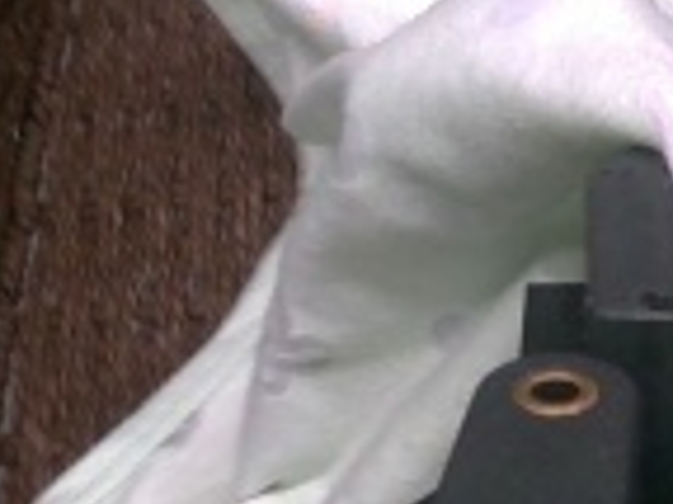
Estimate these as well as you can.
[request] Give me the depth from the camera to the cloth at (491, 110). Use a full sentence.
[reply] In camera coordinates, the cloth at (491, 110) has a depth of 0.117 m.
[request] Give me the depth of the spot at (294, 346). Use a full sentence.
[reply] In camera coordinates, the spot at (294, 346) has a depth of 0.164 m.
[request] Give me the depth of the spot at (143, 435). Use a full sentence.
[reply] In camera coordinates, the spot at (143, 435) has a depth of 0.203 m.
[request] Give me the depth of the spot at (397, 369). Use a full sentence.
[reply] In camera coordinates, the spot at (397, 369) has a depth of 0.156 m.
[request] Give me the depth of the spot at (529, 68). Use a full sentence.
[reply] In camera coordinates, the spot at (529, 68) has a depth of 0.114 m.
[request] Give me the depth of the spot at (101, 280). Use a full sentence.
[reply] In camera coordinates, the spot at (101, 280) has a depth of 0.241 m.
